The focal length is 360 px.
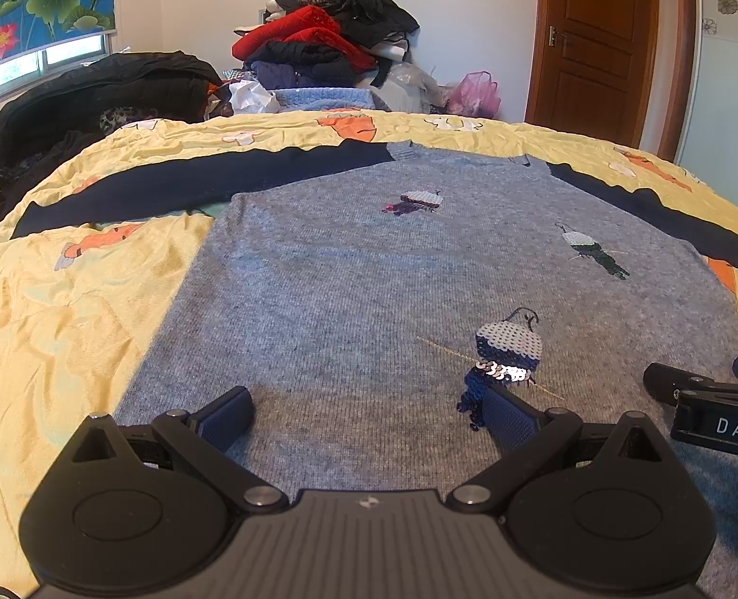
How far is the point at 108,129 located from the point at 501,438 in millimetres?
850

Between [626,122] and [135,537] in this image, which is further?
[626,122]

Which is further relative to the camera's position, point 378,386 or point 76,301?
point 76,301

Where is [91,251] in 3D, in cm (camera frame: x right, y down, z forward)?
(-23.3, -4.2, 23.1)

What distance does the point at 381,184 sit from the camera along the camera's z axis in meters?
0.32

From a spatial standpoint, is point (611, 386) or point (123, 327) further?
point (123, 327)

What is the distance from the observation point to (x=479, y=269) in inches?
8.43

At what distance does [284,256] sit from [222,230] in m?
0.06

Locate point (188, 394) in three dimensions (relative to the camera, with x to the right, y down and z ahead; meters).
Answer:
(-0.081, 0.042, 0.140)

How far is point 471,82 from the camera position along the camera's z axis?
1661 mm

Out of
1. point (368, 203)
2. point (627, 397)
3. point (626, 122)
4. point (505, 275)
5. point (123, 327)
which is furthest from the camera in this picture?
point (626, 122)

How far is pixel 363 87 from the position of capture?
1564 millimetres

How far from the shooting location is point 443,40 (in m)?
1.76

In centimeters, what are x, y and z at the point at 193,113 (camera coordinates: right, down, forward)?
(-40.5, -43.4, 67.3)

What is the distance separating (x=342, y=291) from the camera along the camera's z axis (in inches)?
7.68

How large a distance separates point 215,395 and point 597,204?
0.38 metres

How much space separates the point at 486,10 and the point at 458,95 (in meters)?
0.69

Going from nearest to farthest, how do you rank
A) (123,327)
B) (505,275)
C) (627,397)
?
(627,397) → (123,327) → (505,275)

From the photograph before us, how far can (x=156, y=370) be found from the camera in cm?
14.6

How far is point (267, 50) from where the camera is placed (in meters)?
1.33

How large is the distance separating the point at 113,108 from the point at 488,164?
2.454 ft

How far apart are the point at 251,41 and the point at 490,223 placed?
5.905ft

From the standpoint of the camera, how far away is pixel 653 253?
0.25 m
